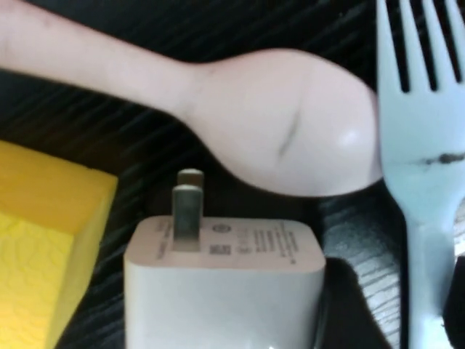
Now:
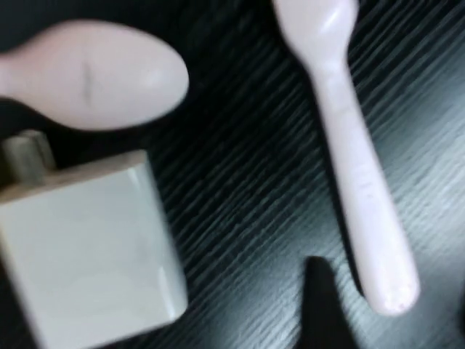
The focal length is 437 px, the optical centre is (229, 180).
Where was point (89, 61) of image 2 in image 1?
[300, 111]
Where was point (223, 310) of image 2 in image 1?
on the gripper
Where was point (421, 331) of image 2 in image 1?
out of view
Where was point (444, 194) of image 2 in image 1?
out of view
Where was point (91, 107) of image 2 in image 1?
[278, 166]
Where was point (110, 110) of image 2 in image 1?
[298, 177]
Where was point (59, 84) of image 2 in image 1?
[252, 128]
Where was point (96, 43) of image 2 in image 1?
[316, 91]
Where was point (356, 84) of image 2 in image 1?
out of view
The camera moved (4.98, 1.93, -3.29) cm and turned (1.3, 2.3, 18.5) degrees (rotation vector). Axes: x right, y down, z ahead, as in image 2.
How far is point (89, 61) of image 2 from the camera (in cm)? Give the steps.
Same point in image 1: (300, 111)
Lens distortion: small
Corrected for the turn = (300, 111) rotated by (-1.3, -2.3, -18.5) degrees = (258, 105)
Parallax in x = 258 − 89 = 169 px
Pixels from centre = 258 − 229 = 29 px
Depth = (focal length × move right − pixels from centre × move ahead) / parallax = (437 × 4.98 − 29 × (-3.29)) / 169 = (2176.26 − (-95.41)) / 169 = 2271.67 / 169 = 13.4 cm
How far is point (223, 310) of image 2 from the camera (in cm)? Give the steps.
Same point in image 1: it moves with the camera, so can't triangulate
Depth by eye ≈ 8.3 cm
